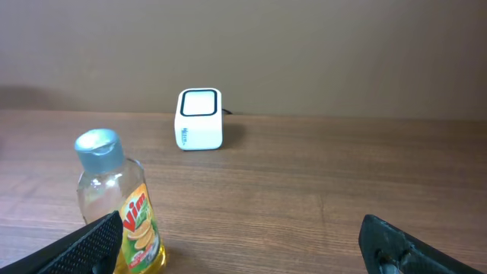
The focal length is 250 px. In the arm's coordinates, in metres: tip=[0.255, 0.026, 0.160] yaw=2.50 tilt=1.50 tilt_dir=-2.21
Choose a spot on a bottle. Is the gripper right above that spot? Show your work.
Bottle: pixel (112, 187)
Going straight down, the gripper lands: below the picture
Error right in the picture: about -0.105 m
Error up in the picture: about 0.086 m
Picture right, in the arm's axes = (cos(yaw), sin(yaw)) = (cos(2.50), sin(2.50)) = (-0.801, 0.598)
Picture up, in the arm's axes = (-sin(yaw), cos(yaw)) = (-0.598, -0.801)
Move = error right * picture right + error up * picture up = -0.105 * (-0.801, 0.598) + 0.086 * (-0.598, -0.801) = (0.033, -0.132) m
Goal = tip + move = (0.255, 0.026) + (0.033, -0.132) = (0.288, -0.106) m
Length of the move = sqrt(0.033^2 + (-0.132)^2) = 0.136 m
Lined up (within 0.02 m)? 0.136 >= 0.02, so no
